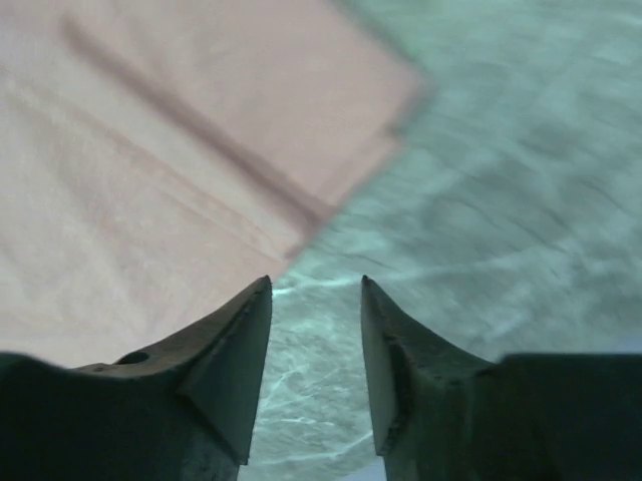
Question: If I'm looking through this camera, how far away is the point at [325, 214]?
Answer: 8.1 in.

Question: How far away from the viewer does the point at [571, 451] sit?
Answer: 1.1 in.

Question: depth check: the point at [397, 448] vs the point at [145, 272], which is farther
Answer: The point at [145, 272].

Question: Need depth of the point at [73, 339] from the camera.
Answer: 10.5 in.

Question: How far does the point at [262, 408] lie from the point of view of this shot?
Answer: 11.9 in.

